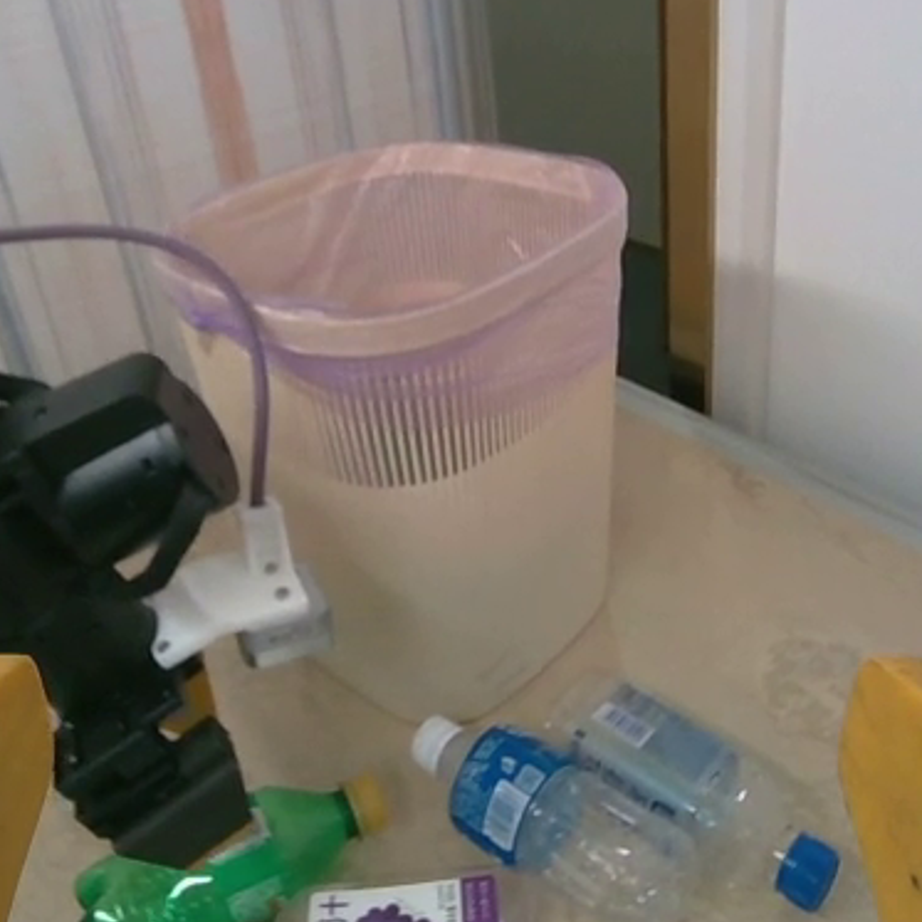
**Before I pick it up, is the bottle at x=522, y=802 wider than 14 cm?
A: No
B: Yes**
A

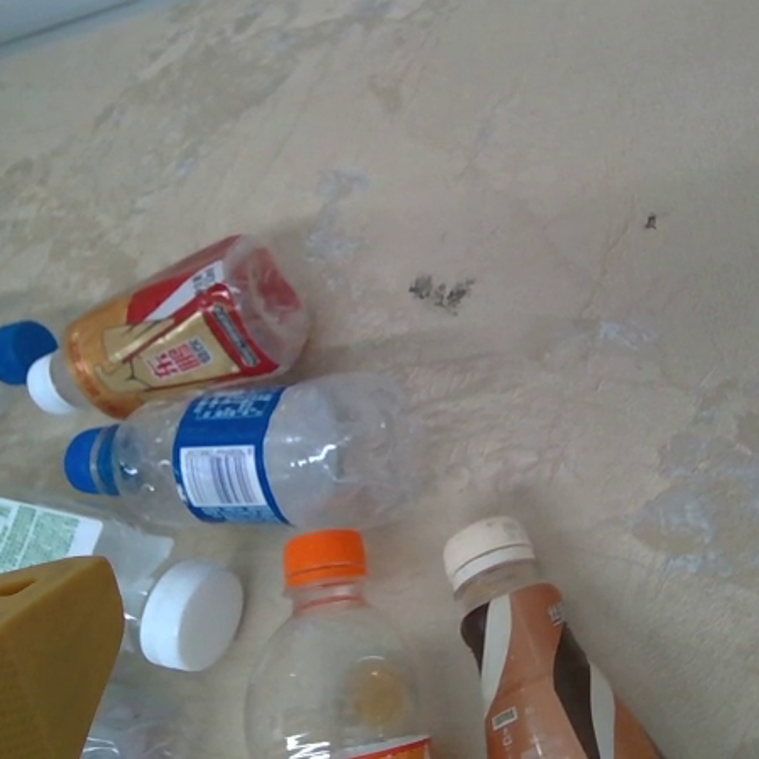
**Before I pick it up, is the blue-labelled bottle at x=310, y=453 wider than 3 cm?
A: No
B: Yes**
B

